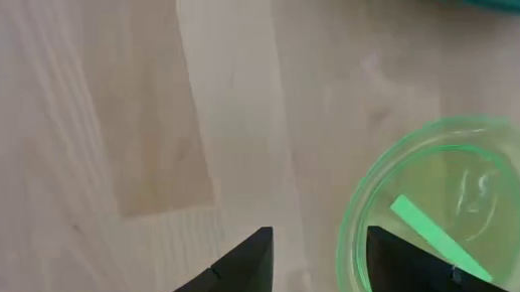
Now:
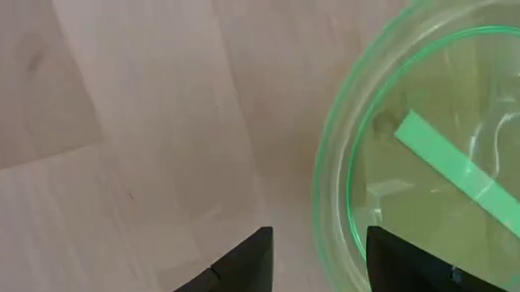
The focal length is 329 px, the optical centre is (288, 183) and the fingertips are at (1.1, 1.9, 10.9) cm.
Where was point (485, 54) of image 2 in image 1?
[449, 161]
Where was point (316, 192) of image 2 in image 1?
[341, 240]
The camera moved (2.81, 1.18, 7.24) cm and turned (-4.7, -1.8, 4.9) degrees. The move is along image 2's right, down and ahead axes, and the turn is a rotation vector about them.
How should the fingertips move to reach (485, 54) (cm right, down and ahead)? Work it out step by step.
Match in image 1: (449, 161)
Lens distortion: small
With the camera's turn undone = (449, 161) rotated by (4.7, 1.8, -4.9) degrees = (460, 119)
Parallax in y = 119 - 54 = 65 px
Pixels from centre = 119 - 183 = -64 px
Depth = (focal length * move down - pixels from centre * move ahead) / parallax = (329 * 1.18 - (-64) * 7.24) / 65 = (388.22 - (-463.36)) / 65 = 851.58 / 65 = 13.1 cm
Right of the camera: about 8.0 cm
Down from the camera: about -5.2 cm
From the fingertips = (right, down, depth) - fingertips = (8.0, -5.2, 13.1) - (1.1, 1.9, 10.9) = (6.9, -7.1, 2.2) cm
Would the fingertips close on that exact spot? no
